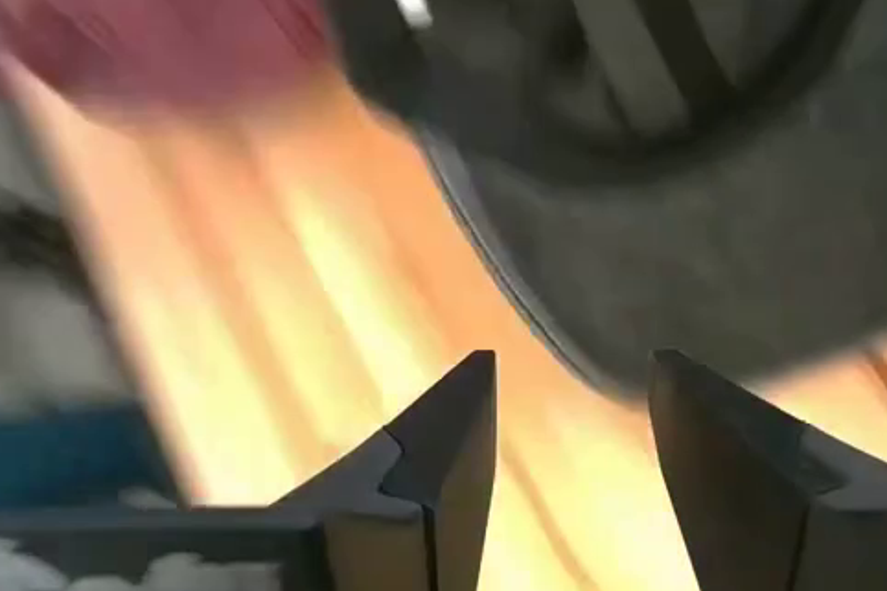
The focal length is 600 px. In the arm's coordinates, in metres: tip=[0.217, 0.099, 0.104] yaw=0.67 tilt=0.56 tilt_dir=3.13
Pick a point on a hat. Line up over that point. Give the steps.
Hat: at (757, 142)
Spot straight below the gripper: (699, 333)
Gap right in the image ≈ 0.018 m
Gap up in the image ≈ 0.066 m
Image right, in the arm's axes = (cos(yaw), sin(yaw)) = (cos(0.67), sin(0.67)) = (0.784, 0.621)
Image up, in the arm's axes = (-sin(yaw), cos(yaw)) = (-0.621, 0.784)
Move = gap right × image right + gap up × image up = 0.018 × (0.784, 0.621) + 0.066 × (-0.621, 0.784) = (-0.027, 0.063) m
Goal = tip + move = (0.217, 0.099) + (-0.027, 0.063) = (0.190, 0.162) m
Length of the move = √((-0.027)² + 0.063²) = 0.069 m
Lined up before moving (within 0.02 m)? 0.069 ≥ 0.02, so no
